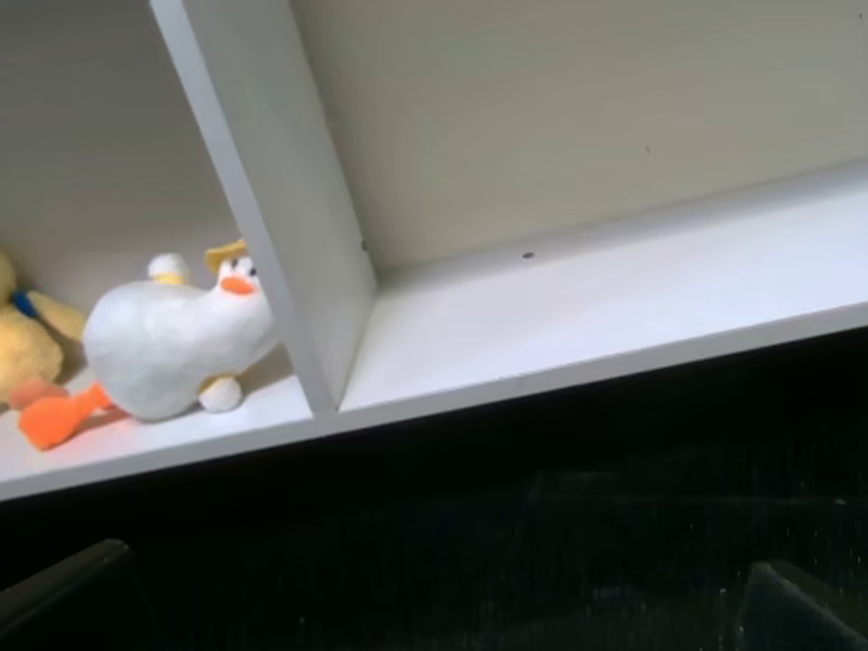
**Question:** If I crop the image to keep only what lies right of the gripper, will the white duck still be in the crop?
**Answer:** no

**Question:** Would an arrow drawn from the gripper pointing away from the white duck aim to the right or left?
**Answer:** right

